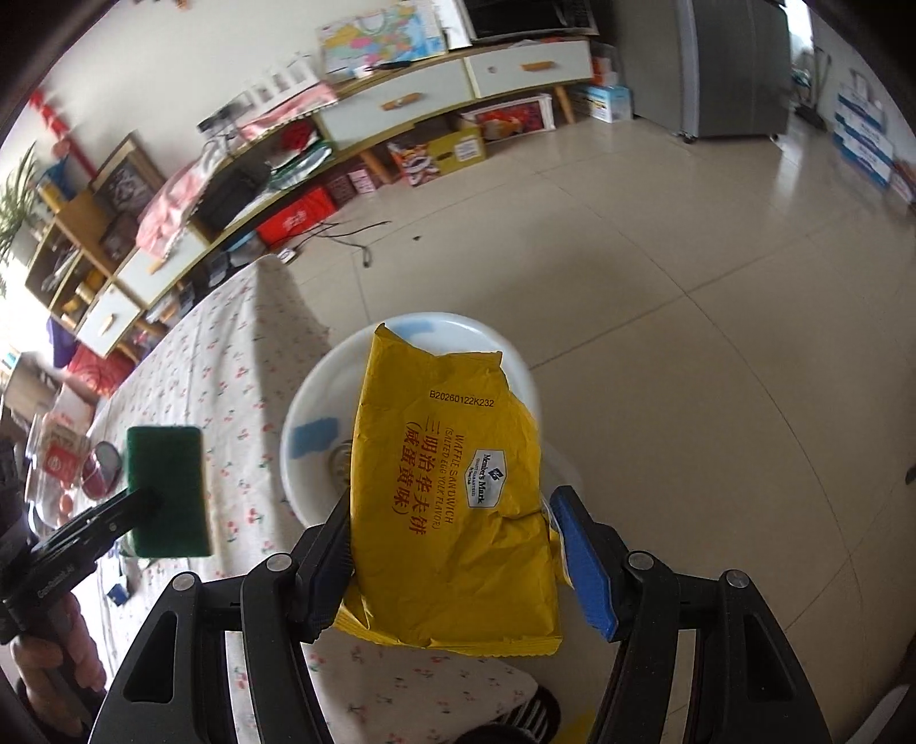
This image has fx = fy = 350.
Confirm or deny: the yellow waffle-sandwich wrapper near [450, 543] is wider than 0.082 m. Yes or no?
No.
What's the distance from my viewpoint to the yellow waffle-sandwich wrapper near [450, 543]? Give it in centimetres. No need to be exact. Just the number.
10
